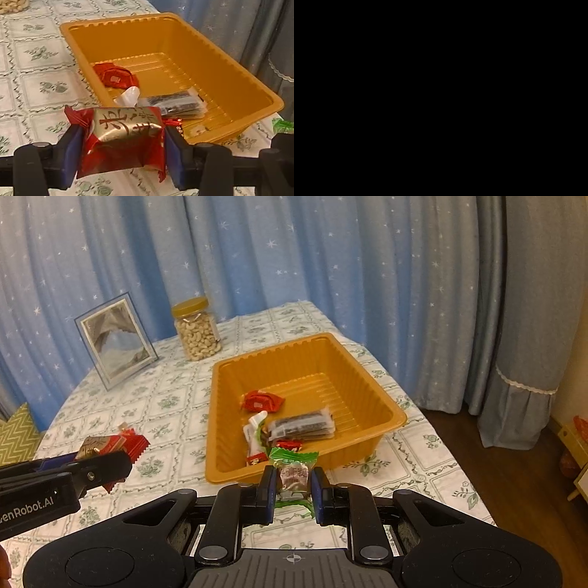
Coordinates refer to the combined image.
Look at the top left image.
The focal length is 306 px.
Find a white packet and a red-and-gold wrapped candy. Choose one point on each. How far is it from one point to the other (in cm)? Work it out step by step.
White packet: pixel (128, 96), depth ≈ 38.4 cm
Red-and-gold wrapped candy: pixel (122, 140), depth ≈ 13.7 cm
Offset in the image plane ≈ 1.3 cm
Depth offset = 38.4 - 13.7 = 24.7 cm
Distance = sqrt(offset in the image plane^2 + depth offset^2) = sqrt(1.3^2 + 24.7^2) = 24.7 cm
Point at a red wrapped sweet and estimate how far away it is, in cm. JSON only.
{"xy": [114, 76], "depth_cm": 43.3}
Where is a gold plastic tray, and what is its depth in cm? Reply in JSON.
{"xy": [207, 71], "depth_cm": 45.4}
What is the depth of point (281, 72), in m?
1.294
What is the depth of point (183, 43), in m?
0.501
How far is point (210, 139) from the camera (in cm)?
28.8
